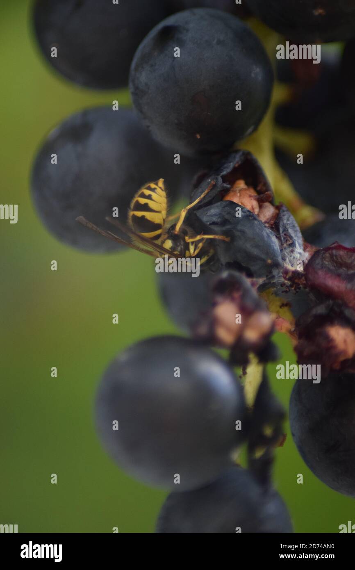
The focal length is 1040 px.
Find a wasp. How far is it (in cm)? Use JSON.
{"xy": [158, 227], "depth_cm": 13.8}
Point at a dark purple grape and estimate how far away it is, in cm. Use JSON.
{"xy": [171, 413], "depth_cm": 11.2}
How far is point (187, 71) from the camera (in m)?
0.13
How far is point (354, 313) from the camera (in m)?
0.12
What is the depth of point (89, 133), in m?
0.16
